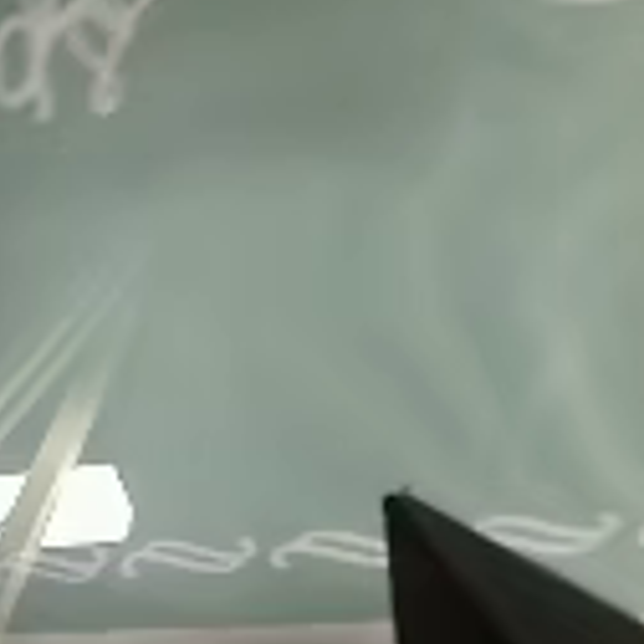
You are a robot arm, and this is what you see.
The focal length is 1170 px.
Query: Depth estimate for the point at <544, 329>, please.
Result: 22.7 centimetres
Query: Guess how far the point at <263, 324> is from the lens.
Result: 23.6 centimetres
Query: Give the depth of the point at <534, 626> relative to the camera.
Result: 14.8 centimetres
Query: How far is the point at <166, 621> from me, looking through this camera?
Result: 28.0 centimetres
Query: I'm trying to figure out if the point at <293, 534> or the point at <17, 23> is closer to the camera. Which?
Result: The point at <17, 23>
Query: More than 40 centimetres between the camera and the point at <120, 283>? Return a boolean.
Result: False
